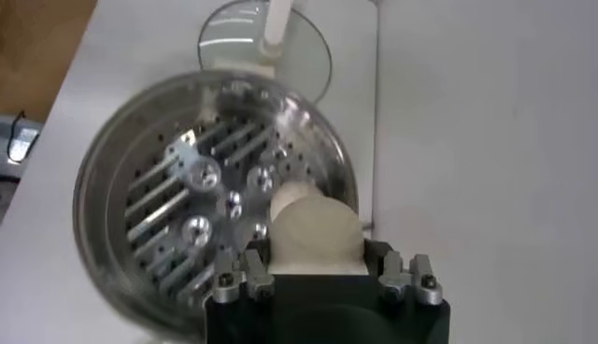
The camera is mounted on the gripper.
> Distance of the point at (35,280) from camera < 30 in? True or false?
True.
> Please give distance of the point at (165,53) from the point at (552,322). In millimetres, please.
727 mm.
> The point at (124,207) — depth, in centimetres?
36.3 cm.
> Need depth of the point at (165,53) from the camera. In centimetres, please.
60.7 cm.
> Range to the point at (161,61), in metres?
0.599 m.
